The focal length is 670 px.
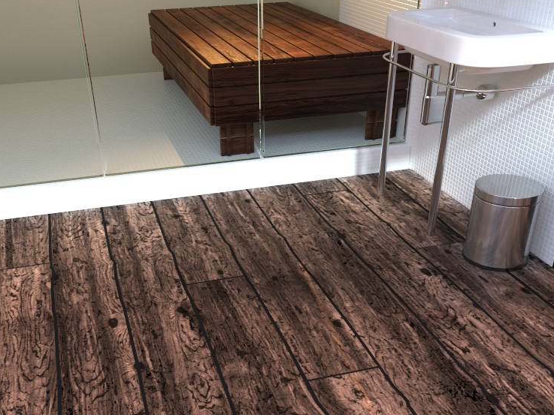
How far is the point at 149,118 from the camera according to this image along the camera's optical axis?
271 centimetres

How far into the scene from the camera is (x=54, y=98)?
101 inches

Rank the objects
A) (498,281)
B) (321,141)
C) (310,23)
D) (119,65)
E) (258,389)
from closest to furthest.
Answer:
1. (258,389)
2. (498,281)
3. (119,65)
4. (310,23)
5. (321,141)

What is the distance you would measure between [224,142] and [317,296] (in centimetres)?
98

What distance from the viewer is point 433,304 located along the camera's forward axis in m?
2.10

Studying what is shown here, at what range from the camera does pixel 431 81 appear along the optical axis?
224 centimetres

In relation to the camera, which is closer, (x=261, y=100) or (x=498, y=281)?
(x=498, y=281)

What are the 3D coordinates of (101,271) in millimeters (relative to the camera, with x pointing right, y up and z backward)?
(-614, -223, -2292)

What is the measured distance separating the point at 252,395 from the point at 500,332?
0.77 metres

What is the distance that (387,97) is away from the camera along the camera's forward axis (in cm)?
261

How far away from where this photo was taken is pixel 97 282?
2222 millimetres

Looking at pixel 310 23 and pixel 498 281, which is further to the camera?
pixel 310 23

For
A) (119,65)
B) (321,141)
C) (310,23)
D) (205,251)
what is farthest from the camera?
(321,141)

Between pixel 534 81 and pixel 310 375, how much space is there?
4.15 ft

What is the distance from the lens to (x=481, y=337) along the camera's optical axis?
1942 mm

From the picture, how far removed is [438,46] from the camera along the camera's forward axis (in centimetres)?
218

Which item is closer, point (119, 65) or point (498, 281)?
point (498, 281)

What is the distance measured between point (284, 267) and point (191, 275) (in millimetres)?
325

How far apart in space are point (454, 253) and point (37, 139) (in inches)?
64.8

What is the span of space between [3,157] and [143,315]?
3.33 feet

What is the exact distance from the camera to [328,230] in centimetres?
259

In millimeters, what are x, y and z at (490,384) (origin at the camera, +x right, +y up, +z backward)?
(561, -467, -1752)

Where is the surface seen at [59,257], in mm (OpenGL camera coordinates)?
(-792, -182, -2383)
